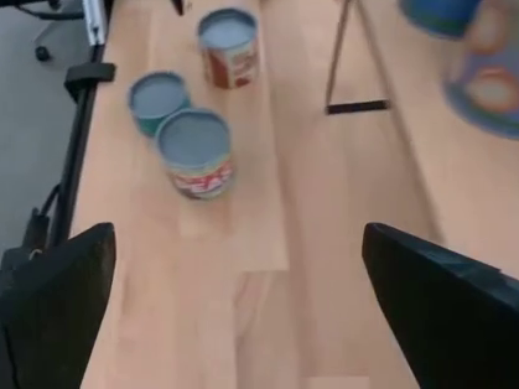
the small blue-grey-topped can near 159,98 distance to camera (cm)	40.7
the small blue-grey-topped can near 159,98 horizontal offset from tool tip (cm; count left as positive)	+6.0
